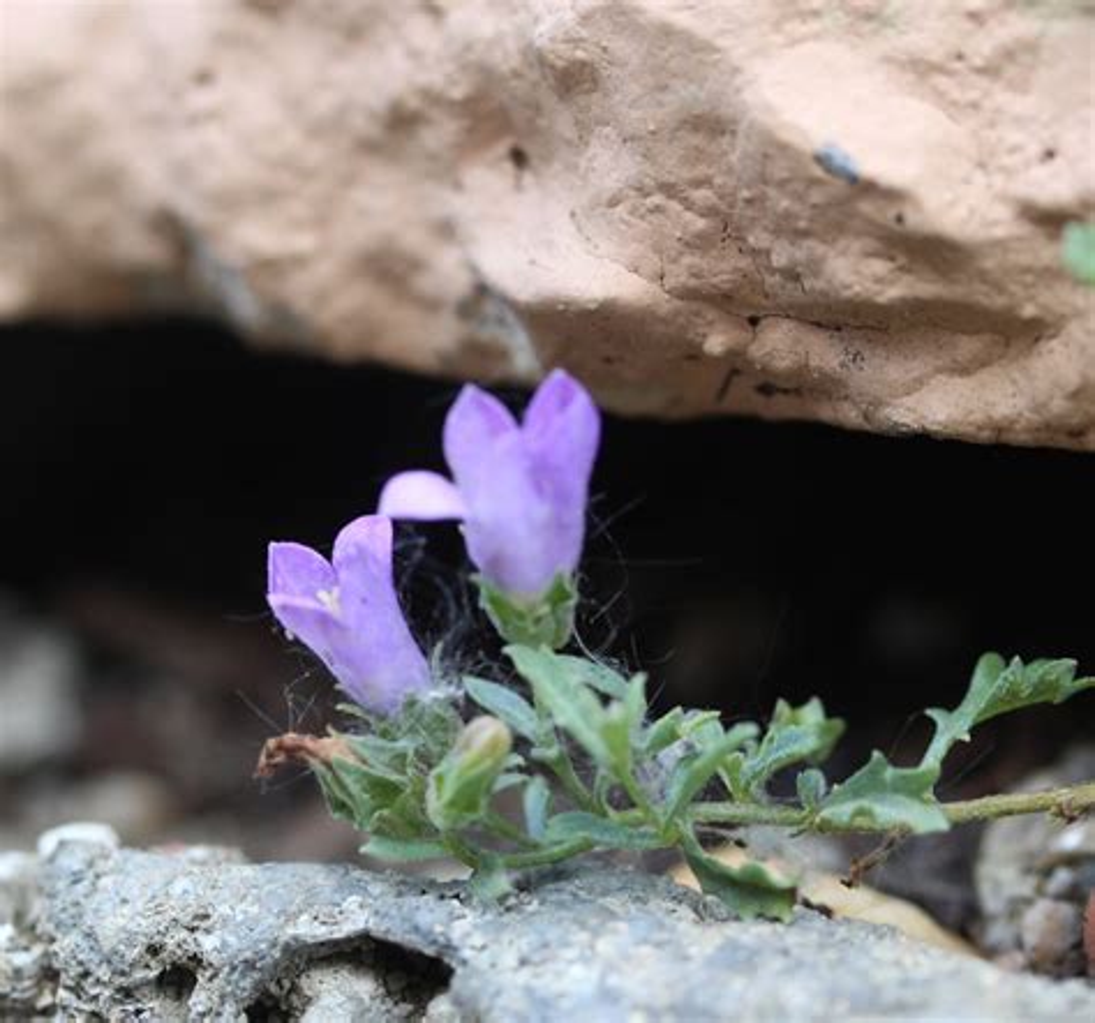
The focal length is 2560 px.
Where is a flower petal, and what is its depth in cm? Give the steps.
Pixel: (564, 458)
Edge pixels: (560, 370), (569, 569)
Span in pixels = √((569 − 560)² + (569 − 370)²) = 199 px
True span ≈ 1.8 cm
Distance from the camera = focal length × true span / span in pixels = 2560 × 1.8 / 199 = 23.2 cm
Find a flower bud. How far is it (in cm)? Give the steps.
Pixel: (467, 774)
Edge pixels: (440, 830), (497, 719)
Span in pixels = √((497 − 440)² + (830 − 719)²) = 125 px
True span ≈ 1.1 cm
Distance from the camera = focal length × true span / span in pixels = 2560 × 1.1 / 125 = 22.5 cm
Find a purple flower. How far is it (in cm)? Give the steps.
Pixel: (511, 483)
Edge pixels: (474, 562), (564, 372)
Span in pixels = √((564 − 474)² + (562 − 372)²) = 210 px
True span ≈ 1.9 cm
Distance from the camera = focal length × true span / span in pixels = 2560 × 1.9 / 210 = 23.2 cm
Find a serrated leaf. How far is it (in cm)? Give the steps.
Pixel: (883, 800)
Edge pixels: (821, 804), (934, 797)
Span in pixels = √((934 − 821)² + (804 − 797)²) = 113 px
True span ≈ 1.0 cm
Distance from the camera = focal length × true span / span in pixels = 2560 × 1.0 / 113 = 22.7 cm
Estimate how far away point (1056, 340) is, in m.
0.23
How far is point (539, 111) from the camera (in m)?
0.27
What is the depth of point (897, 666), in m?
0.33
